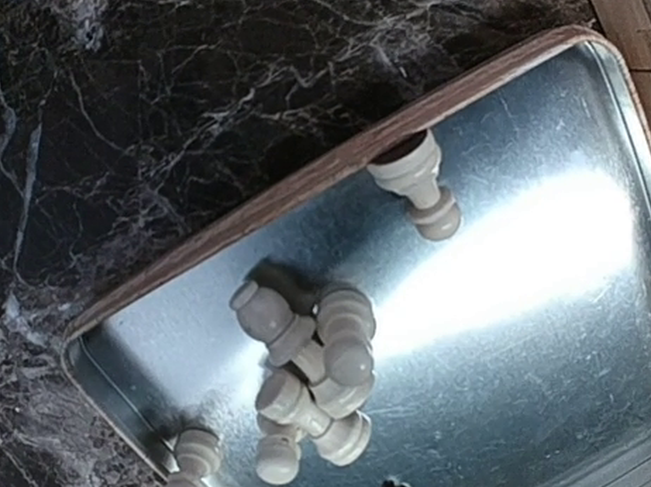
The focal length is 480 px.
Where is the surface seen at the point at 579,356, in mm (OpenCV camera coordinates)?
(80, 35, 135)

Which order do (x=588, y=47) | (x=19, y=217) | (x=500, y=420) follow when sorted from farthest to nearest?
1. (x=500, y=420)
2. (x=19, y=217)
3. (x=588, y=47)

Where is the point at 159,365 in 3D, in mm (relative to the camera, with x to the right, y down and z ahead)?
(-50, 37, 137)

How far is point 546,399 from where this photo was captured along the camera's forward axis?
14.0 cm

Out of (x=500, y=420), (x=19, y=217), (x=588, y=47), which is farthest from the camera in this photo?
(x=500, y=420)

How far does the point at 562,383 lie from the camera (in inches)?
5.45

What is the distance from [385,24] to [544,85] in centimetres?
4.2

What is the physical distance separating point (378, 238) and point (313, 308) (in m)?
0.026

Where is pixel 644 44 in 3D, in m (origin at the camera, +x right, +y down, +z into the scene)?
(0.075, -0.046, 0.090)

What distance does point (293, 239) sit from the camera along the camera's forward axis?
12.3cm

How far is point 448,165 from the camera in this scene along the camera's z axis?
0.382 ft

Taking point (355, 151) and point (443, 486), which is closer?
point (355, 151)

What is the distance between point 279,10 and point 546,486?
181 millimetres

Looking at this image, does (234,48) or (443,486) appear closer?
(234,48)

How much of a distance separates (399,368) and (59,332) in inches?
4.14

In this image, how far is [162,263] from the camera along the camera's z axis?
0.115m

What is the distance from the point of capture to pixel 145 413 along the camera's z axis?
143 mm

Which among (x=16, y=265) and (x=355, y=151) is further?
(x=16, y=265)

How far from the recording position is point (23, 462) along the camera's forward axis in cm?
15.6

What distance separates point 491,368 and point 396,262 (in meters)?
0.046

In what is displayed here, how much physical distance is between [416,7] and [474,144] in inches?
1.43

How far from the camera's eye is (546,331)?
132 mm

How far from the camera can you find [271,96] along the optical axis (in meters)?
0.112
